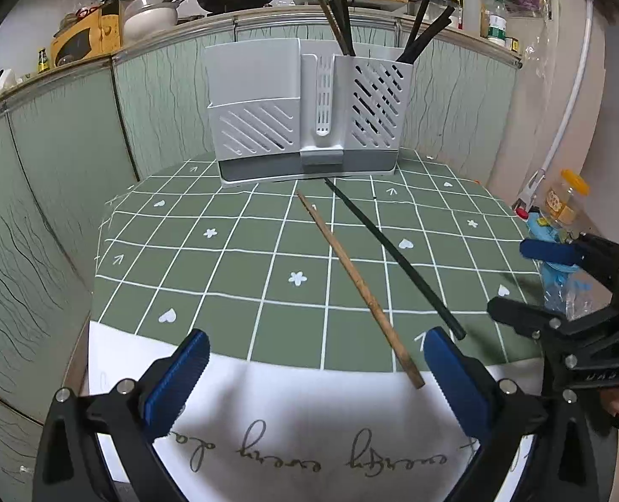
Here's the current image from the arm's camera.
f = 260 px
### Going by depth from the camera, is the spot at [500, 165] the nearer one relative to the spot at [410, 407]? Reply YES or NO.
NO.

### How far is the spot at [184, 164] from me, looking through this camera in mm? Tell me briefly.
383 millimetres from the camera.

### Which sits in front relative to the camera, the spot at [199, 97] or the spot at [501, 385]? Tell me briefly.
Looks like the spot at [501, 385].

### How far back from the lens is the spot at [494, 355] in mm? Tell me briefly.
About 152 millimetres from the camera.

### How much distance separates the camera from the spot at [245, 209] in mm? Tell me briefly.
The spot at [245, 209] sits about 281 millimetres away.

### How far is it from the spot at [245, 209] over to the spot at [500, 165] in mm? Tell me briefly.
Around 919 millimetres, point to point.

